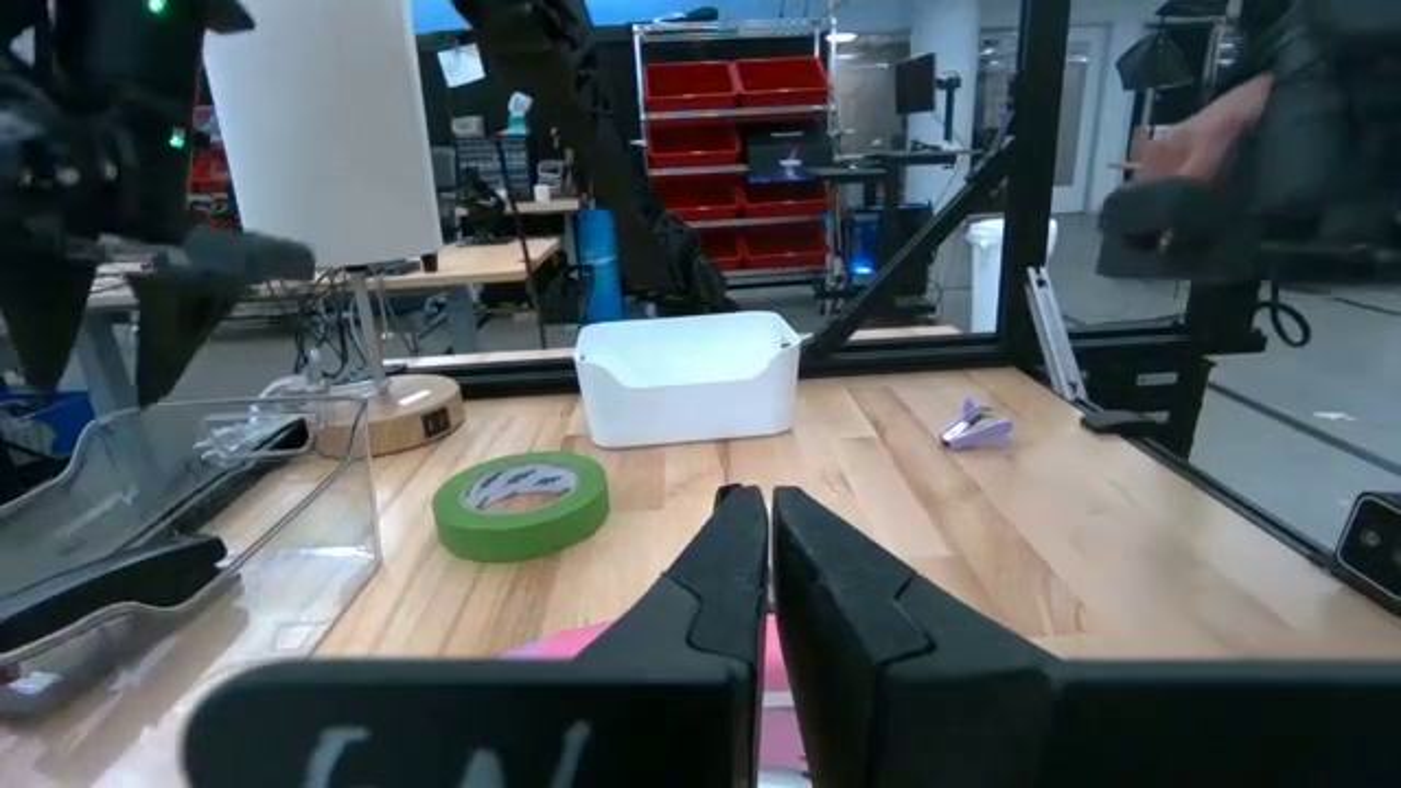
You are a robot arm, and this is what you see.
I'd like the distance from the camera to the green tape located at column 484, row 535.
about 0.450 m
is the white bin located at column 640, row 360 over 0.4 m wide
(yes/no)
no
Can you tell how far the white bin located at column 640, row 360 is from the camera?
about 0.703 m
